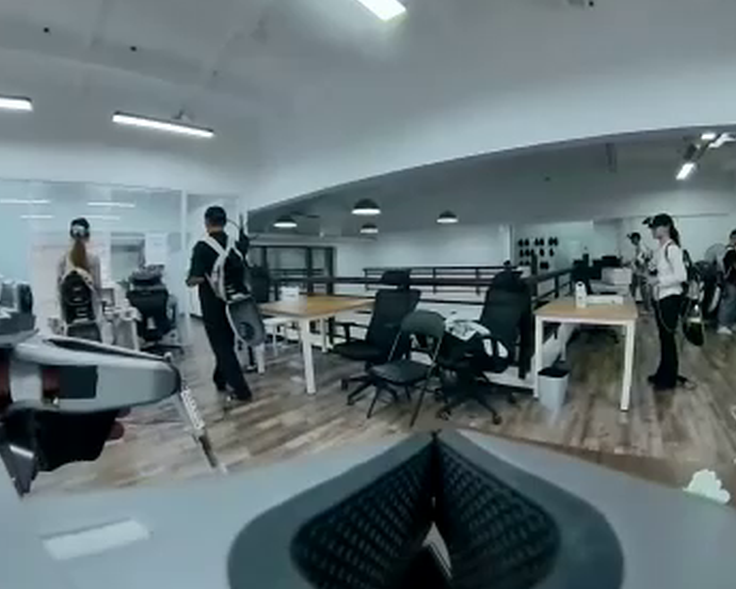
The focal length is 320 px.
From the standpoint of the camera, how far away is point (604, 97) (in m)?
1.77

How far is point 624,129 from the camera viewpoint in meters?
1.71

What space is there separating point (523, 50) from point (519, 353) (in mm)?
2706

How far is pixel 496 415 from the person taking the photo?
7.064 ft

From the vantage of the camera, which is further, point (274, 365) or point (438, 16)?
point (274, 365)

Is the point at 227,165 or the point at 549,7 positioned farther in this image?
the point at 227,165

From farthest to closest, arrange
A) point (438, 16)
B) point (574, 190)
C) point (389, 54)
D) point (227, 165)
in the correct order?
point (227, 165) > point (574, 190) > point (389, 54) > point (438, 16)

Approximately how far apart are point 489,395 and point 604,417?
3.116ft

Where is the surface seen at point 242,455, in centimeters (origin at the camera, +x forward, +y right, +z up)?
(195.4, -82.3, -101.0)

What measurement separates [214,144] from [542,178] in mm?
5017

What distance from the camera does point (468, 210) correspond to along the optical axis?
454.6 cm

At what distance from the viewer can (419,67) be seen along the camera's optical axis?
2.87m

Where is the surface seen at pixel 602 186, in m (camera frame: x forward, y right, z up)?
(3.585, 3.220, 1.520)

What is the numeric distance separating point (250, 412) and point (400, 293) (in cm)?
167.9

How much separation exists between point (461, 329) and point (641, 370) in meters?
1.95

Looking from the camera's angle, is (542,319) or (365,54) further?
(365,54)

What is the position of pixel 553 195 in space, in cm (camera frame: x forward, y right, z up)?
(388.9, 255.8, 140.5)

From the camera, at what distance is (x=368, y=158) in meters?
3.44

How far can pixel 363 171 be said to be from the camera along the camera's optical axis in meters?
3.49

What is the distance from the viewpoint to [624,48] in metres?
1.58

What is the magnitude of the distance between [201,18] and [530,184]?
14.917 ft

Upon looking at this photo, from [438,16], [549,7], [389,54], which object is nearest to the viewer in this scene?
[549,7]

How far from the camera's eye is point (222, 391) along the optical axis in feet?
9.94
